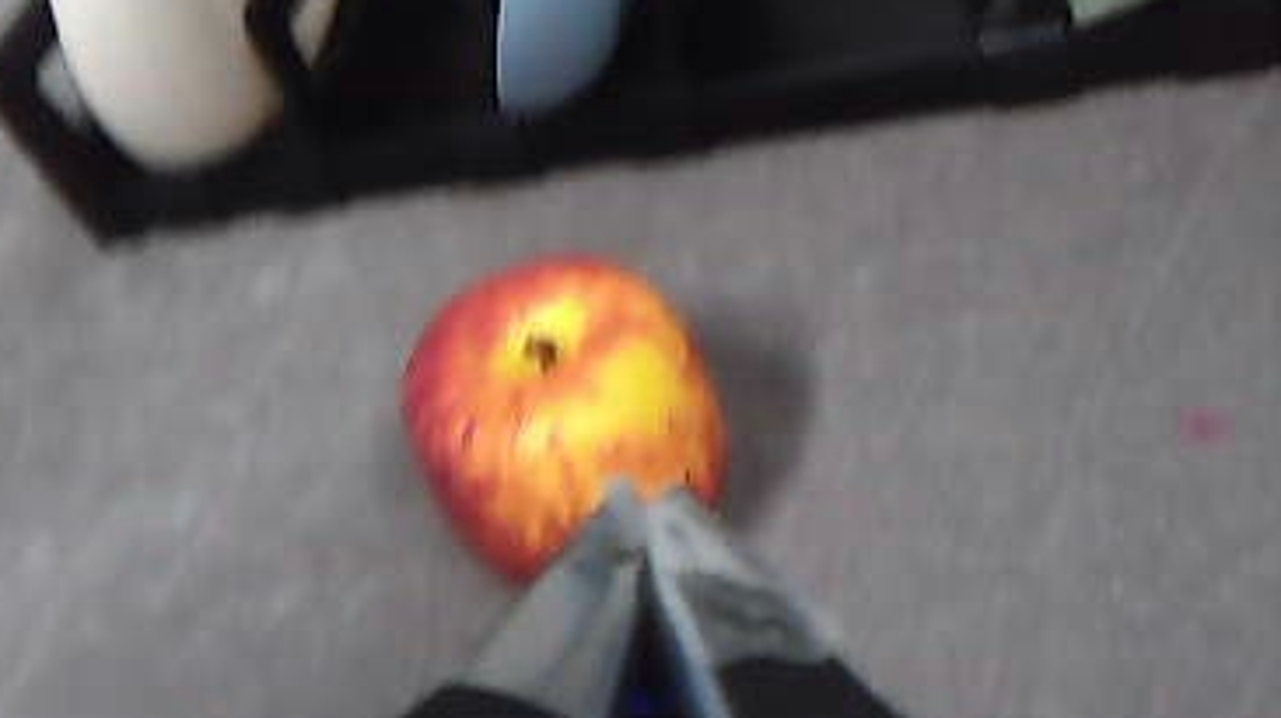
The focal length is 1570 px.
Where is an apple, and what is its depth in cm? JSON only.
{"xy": [565, 411], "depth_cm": 33.1}
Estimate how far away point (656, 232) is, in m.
0.46
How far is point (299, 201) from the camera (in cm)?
51.9
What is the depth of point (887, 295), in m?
0.41
